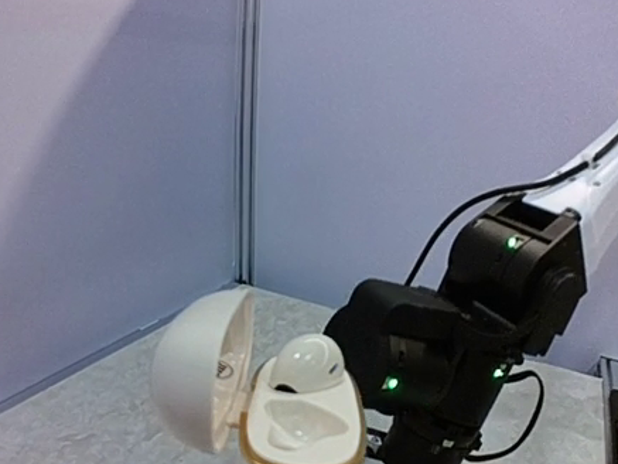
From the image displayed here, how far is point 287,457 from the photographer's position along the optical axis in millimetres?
69

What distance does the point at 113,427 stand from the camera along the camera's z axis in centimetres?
51.5

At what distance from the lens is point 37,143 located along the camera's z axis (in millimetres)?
557

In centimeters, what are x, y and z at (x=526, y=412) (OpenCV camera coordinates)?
(30.0, 24.1, 58.1)

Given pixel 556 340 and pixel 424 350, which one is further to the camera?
pixel 556 340

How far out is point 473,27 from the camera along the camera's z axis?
71.3cm

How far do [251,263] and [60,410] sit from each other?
0.563 m

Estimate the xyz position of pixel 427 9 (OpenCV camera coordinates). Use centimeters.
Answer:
(20.1, -37.7, 74.0)

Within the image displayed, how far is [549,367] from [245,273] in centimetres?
64.4

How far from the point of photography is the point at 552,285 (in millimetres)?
248

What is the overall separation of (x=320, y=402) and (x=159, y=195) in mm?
750

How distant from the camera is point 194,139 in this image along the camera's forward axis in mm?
840

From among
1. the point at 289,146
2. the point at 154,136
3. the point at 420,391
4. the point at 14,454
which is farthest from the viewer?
the point at 289,146

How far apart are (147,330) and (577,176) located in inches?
27.04

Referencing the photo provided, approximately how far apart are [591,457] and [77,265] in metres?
0.751

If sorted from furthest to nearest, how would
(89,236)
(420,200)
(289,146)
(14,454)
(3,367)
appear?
(289,146)
(420,200)
(89,236)
(3,367)
(14,454)

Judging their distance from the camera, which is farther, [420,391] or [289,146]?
[289,146]

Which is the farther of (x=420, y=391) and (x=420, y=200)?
(x=420, y=200)

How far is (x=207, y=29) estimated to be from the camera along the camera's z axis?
0.810m

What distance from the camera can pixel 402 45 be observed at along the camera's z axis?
2.552ft

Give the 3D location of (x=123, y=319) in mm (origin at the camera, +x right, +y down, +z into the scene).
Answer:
(-307, 141, 748)

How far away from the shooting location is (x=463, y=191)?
78.6cm

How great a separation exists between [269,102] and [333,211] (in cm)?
24.9
